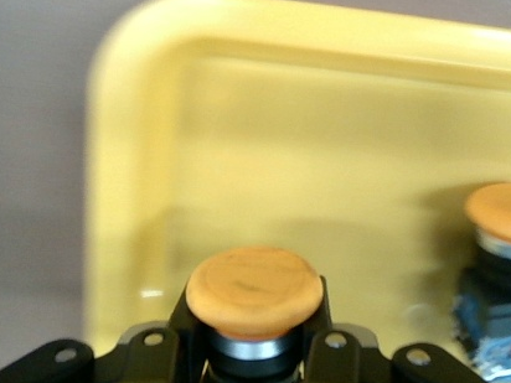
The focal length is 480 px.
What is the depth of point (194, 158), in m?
0.193
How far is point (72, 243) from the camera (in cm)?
19.7
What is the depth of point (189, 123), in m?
0.189
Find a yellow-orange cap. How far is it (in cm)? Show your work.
Pixel: (254, 293)
Opposite edges: (186, 293), (321, 293)
Size in pixels = 321 - 186 = 135 px
Real size: about 3.9 cm
Depth = focal length * real size / size in pixels = 480 * 3.9 / 135 = 13.9 cm
